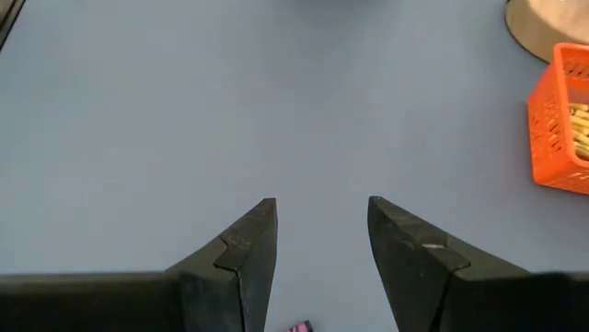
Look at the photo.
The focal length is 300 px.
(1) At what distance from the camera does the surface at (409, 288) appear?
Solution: 3.1 in.
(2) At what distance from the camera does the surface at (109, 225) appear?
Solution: 9.7 in.
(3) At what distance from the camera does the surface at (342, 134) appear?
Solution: 10.9 in.
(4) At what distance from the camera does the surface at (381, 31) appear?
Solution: 13.1 in.
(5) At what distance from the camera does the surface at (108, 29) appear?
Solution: 14.0 in.
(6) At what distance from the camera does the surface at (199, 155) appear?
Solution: 10.7 in.
